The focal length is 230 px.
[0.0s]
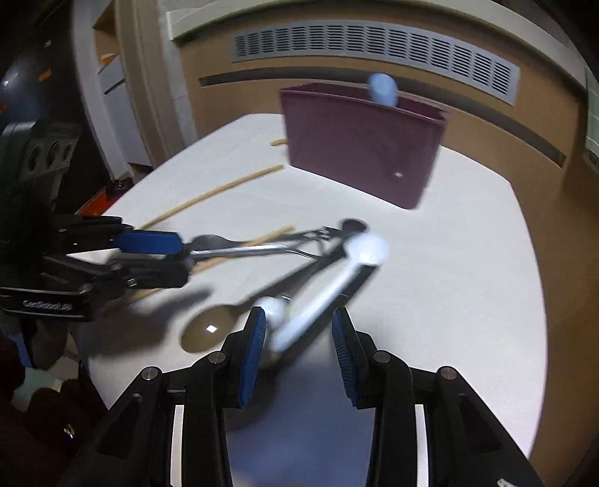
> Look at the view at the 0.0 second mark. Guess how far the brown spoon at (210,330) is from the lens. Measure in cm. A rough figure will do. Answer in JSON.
{"result_cm": 15}
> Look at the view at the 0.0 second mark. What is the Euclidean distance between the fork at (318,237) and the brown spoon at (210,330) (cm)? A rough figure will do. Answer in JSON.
{"result_cm": 12}
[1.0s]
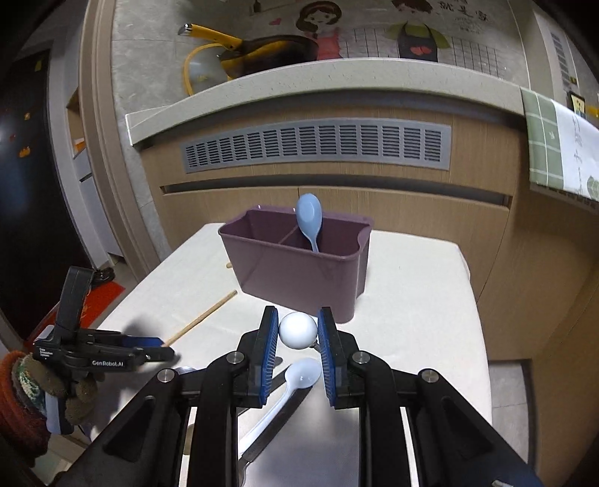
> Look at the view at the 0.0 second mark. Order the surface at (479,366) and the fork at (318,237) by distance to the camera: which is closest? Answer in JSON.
{"result": "surface at (479,366)"}
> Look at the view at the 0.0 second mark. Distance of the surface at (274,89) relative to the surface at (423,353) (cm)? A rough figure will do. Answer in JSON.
{"result_cm": 54}
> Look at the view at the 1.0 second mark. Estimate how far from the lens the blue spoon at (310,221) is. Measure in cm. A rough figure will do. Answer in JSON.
{"result_cm": 29}
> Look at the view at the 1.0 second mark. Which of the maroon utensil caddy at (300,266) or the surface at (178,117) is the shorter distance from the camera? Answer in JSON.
{"result": "maroon utensil caddy at (300,266)"}
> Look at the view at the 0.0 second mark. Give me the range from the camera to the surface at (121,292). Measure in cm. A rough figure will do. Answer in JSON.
{"result_cm": 11}
